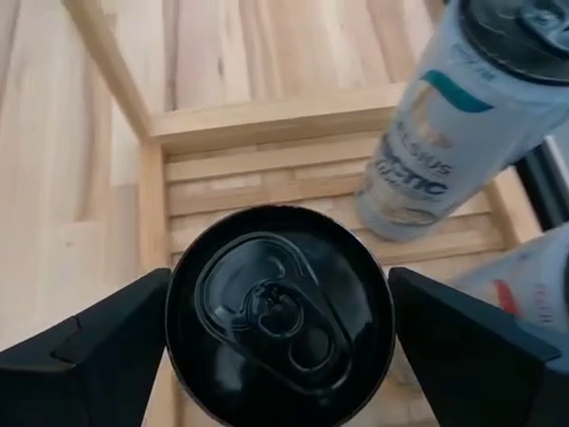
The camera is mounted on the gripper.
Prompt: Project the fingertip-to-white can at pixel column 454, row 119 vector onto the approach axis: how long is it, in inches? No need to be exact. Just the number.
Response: 2

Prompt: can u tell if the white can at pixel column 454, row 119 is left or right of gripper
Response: right

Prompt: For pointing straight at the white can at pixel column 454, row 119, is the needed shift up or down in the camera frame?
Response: up

